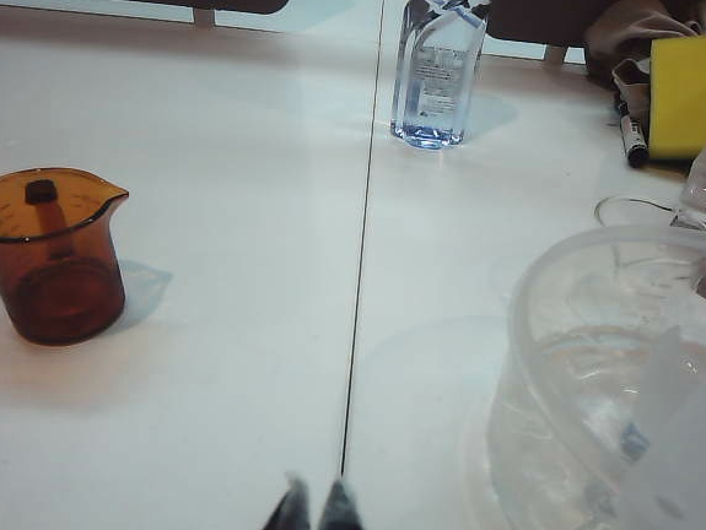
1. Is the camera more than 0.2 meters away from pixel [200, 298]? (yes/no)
yes
